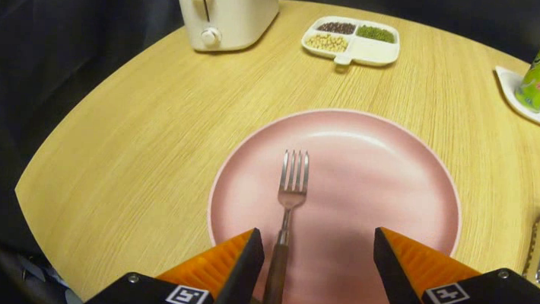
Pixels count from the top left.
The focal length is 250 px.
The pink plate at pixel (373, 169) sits 22.2 cm from the camera.
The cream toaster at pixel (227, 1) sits 30.4 cm from the camera.
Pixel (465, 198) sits 19.0 cm from the camera.
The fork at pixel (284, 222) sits 19.6 cm from the camera.
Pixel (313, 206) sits 20.9 cm from the camera.
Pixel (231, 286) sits 9.3 cm from the camera.
